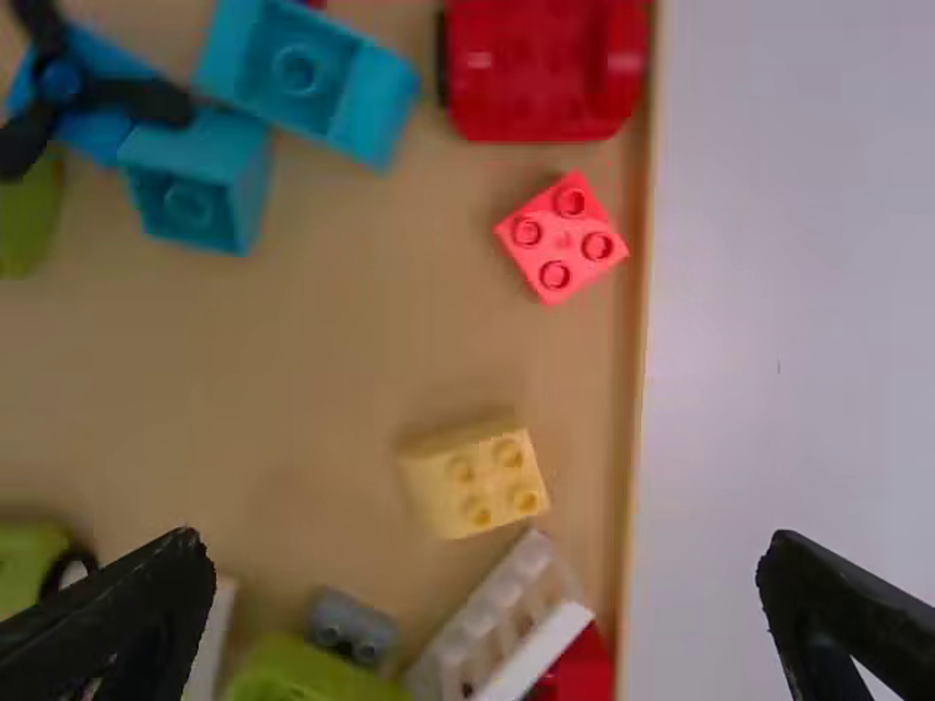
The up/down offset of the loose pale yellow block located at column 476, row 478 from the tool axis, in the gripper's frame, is 5 cm down.
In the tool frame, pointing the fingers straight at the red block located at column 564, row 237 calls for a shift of 3 cm right and 3 cm up.
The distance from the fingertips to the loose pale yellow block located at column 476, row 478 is 10 cm.
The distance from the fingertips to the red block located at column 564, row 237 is 12 cm.
